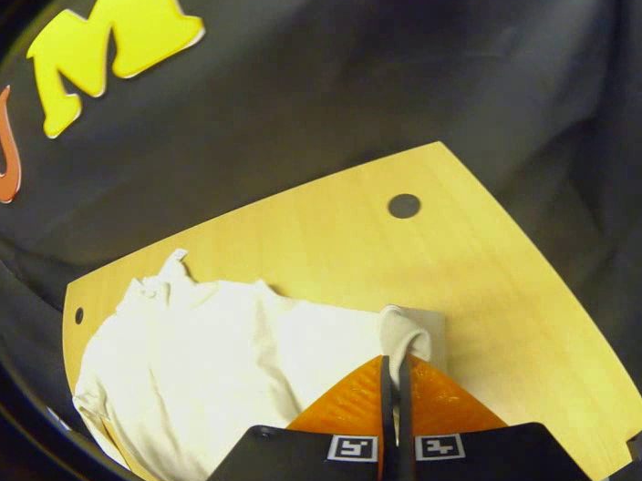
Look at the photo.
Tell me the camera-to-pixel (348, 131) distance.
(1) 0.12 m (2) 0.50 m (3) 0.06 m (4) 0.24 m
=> (2)
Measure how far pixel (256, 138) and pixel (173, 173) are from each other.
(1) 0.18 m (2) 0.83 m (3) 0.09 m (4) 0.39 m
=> (1)
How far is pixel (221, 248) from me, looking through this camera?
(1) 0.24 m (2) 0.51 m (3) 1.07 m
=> (2)
